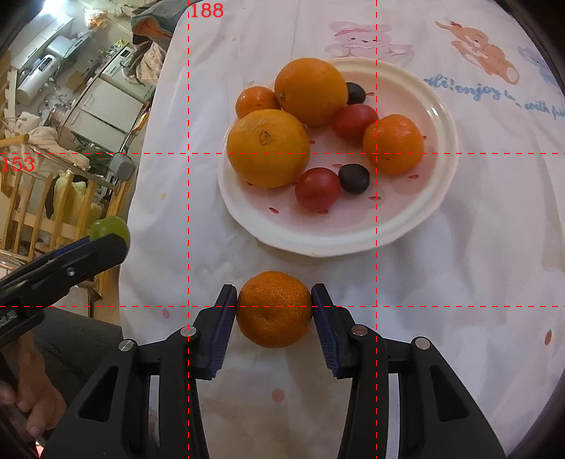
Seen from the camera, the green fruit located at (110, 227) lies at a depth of 4 inches.
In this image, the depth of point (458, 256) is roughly 4 inches.
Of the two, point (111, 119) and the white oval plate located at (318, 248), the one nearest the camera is the white oval plate located at (318, 248).
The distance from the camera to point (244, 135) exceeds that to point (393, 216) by 1 inch.
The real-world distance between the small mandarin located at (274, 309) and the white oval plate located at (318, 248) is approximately 2 inches.
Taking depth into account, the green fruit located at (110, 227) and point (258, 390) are 6 inches apart.
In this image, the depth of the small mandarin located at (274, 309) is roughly 4 inches.
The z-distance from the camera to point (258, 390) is 5 inches.
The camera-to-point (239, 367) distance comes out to 6 inches.
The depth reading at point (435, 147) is 4 inches.
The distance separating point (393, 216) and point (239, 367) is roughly 6 inches.
